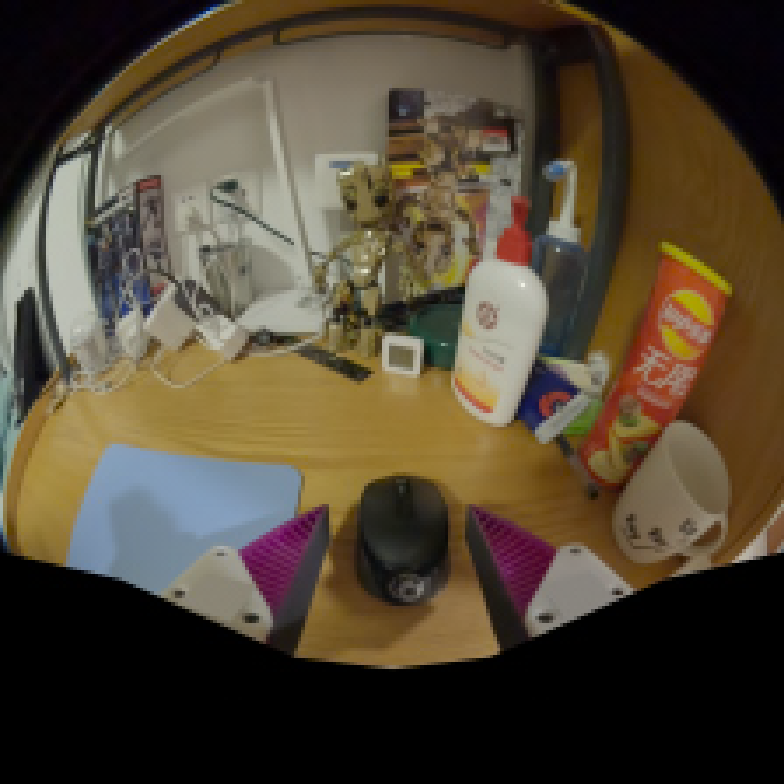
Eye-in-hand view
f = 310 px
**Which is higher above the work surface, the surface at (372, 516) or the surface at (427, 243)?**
The surface at (427, 243)

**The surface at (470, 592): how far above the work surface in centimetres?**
0.0 centimeters

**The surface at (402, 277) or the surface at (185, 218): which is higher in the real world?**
The surface at (185, 218)

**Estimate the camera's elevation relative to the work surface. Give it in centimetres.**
20.7 centimeters

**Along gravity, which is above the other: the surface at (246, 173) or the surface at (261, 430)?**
The surface at (246, 173)

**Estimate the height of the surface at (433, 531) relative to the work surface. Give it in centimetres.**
3.4 centimeters

